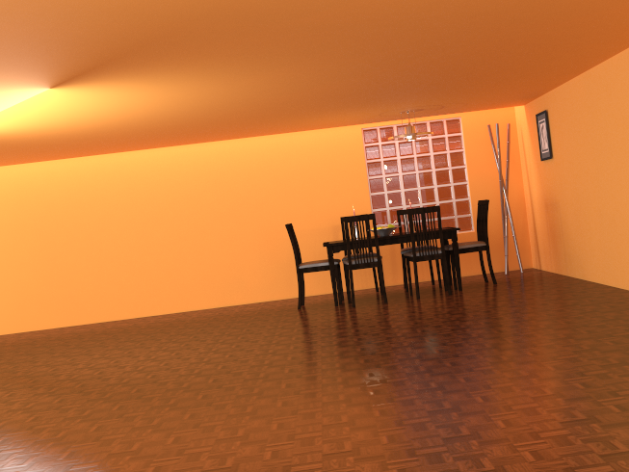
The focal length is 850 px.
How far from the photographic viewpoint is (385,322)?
20.5 feet

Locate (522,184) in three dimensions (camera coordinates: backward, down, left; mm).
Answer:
(-9132, -558, -2252)

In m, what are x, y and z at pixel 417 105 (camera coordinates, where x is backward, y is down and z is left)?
(-7.63, -1.17, -0.93)

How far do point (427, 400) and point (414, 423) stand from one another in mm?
367

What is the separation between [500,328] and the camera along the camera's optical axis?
17.1 ft

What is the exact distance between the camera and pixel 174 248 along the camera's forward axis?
9170 millimetres

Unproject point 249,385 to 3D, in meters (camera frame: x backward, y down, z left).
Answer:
(-4.44, 0.77, 0.33)

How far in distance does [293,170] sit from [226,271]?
1.29 meters

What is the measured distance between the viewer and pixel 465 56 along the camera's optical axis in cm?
532

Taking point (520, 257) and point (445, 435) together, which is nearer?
point (445, 435)

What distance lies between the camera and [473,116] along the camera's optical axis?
9118 millimetres

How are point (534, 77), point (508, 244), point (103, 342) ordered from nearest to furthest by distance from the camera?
point (534, 77)
point (103, 342)
point (508, 244)

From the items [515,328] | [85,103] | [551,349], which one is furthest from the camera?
[85,103]

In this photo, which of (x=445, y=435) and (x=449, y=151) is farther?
(x=449, y=151)

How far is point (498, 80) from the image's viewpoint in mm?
6592

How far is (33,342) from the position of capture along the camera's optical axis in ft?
26.3

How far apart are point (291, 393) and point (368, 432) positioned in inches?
38.5

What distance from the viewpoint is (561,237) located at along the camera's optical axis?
792 centimetres

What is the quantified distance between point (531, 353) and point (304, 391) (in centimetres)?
118

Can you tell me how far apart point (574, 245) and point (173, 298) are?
13.8ft

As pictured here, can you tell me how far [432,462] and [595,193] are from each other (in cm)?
461

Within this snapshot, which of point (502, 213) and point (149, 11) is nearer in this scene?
point (149, 11)

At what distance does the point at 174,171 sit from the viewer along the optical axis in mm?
9155
